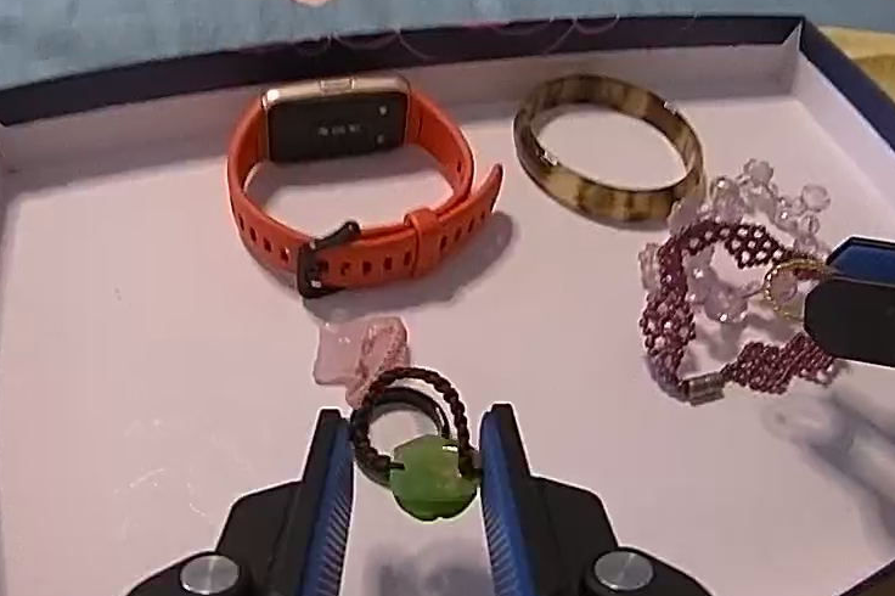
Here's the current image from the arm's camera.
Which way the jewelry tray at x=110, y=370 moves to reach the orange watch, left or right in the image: right.
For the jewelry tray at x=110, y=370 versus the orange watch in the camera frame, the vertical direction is down.
